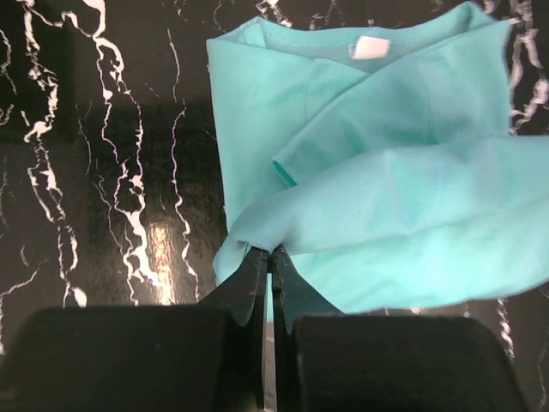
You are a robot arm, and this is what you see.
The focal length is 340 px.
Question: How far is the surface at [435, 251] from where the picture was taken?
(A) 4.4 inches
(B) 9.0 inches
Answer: B

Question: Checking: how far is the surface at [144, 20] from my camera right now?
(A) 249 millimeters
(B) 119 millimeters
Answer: A

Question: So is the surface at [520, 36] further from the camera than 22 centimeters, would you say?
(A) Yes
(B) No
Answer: A

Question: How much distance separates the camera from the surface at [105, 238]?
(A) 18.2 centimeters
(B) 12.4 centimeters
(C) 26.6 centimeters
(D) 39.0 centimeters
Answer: C

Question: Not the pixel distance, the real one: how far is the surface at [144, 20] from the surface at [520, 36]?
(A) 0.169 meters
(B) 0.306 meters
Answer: B

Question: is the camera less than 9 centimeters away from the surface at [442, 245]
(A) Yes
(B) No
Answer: B

